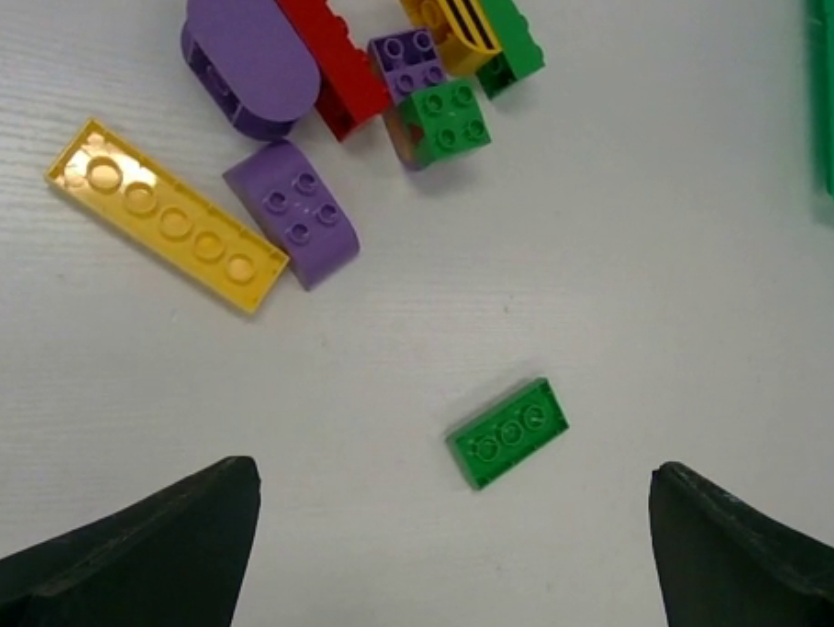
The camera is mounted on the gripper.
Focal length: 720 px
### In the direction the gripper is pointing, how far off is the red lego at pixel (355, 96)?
21.5 cm

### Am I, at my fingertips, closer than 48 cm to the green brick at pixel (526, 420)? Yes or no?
yes

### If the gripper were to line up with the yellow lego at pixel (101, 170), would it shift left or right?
left

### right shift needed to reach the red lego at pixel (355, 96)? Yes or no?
no

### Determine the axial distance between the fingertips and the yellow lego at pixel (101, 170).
17.1 cm

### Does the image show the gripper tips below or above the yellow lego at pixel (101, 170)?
below

